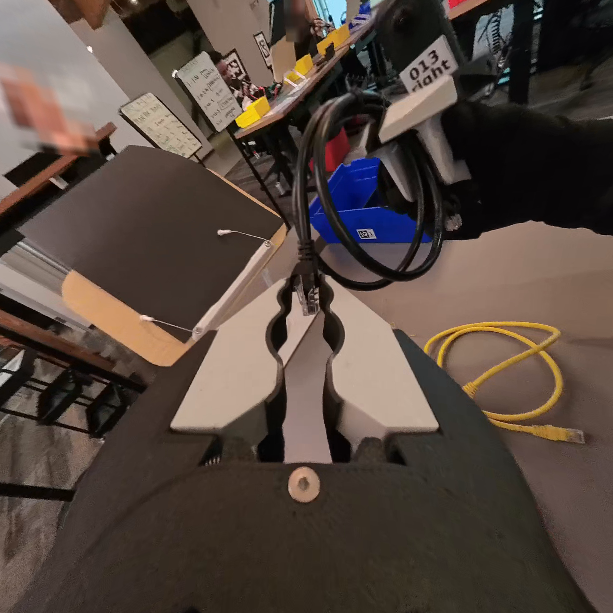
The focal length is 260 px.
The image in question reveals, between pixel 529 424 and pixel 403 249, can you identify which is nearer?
pixel 529 424

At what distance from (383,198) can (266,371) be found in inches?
7.95

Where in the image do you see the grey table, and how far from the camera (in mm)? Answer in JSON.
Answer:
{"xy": [497, 298], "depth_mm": 387}

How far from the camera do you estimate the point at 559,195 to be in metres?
0.218

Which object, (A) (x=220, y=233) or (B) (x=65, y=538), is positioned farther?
(A) (x=220, y=233)

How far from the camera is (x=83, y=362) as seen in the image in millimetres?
1607

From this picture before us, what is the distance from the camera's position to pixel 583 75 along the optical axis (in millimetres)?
1771

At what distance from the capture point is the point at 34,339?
4.726ft

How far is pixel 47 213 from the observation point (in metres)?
0.491

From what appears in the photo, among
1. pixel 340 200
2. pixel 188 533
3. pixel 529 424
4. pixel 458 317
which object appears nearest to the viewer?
pixel 188 533

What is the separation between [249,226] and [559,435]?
508mm

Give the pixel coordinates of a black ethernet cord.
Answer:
[298, 192]

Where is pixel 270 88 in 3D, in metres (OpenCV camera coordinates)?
(-0.375, -2.260, 2.663)

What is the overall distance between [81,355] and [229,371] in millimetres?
2832

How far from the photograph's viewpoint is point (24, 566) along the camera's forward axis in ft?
4.790

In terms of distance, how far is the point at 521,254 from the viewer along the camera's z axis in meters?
0.409

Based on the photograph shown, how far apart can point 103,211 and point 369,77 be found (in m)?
4.444

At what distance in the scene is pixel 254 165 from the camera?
436.3 centimetres

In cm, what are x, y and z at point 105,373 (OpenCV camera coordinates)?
(-133.3, 44.5, 170.3)

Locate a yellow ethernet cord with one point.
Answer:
(500, 369)
